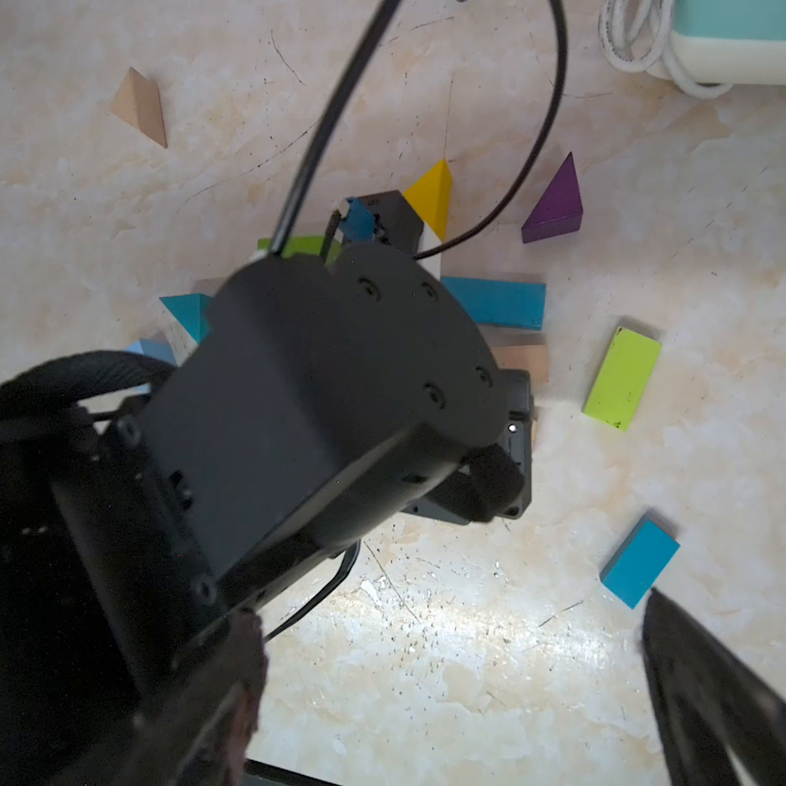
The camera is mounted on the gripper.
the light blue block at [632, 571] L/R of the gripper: right
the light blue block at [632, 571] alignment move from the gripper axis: right 11.4 cm, down 14.4 cm
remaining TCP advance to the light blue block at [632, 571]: 14.4 cm
